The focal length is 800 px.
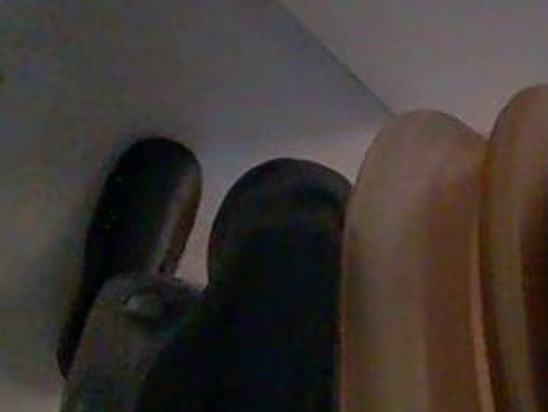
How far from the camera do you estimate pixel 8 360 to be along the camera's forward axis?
0.640m

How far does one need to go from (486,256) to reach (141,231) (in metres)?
0.548

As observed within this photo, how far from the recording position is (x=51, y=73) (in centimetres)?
60.0

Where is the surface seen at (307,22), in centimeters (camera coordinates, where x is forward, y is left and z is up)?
(59.7, -2.5, 13.8)

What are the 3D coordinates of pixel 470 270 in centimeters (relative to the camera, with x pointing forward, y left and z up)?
(7.5, -1.9, -0.6)

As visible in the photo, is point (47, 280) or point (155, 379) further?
point (47, 280)

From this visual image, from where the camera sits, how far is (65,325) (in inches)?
25.24

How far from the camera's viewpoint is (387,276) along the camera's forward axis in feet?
0.245

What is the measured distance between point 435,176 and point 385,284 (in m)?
0.016

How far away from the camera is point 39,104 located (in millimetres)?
604

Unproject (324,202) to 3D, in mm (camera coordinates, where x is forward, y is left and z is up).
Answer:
(83, -5, 0)

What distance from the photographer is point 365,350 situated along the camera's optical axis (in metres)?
0.071

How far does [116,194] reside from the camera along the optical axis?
0.621 m

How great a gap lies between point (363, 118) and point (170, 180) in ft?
0.521

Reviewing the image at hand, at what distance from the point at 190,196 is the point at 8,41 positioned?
0.553ft

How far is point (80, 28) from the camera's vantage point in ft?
1.953

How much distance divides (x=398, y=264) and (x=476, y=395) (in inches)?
0.58

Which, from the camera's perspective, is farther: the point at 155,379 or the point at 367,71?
the point at 367,71

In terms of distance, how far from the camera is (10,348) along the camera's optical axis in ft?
2.095

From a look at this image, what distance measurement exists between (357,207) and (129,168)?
54.9 cm
